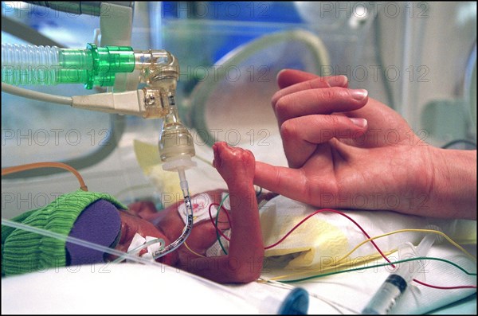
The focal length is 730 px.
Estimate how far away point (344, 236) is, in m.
0.435
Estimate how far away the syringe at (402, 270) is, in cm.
37.4
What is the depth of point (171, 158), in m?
0.419
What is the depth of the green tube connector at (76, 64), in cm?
40.7
